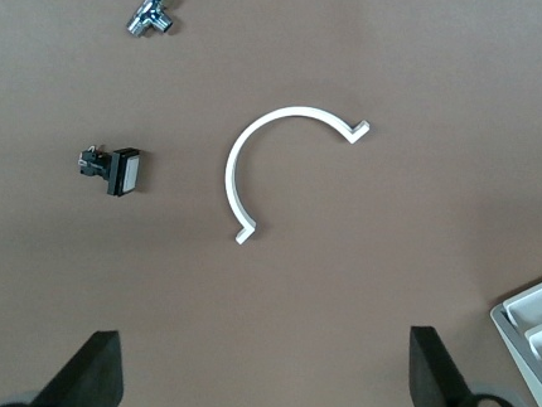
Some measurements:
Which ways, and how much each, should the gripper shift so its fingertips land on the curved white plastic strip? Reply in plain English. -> That's 0.068 m right, 0.050 m up and 0.374 m forward.
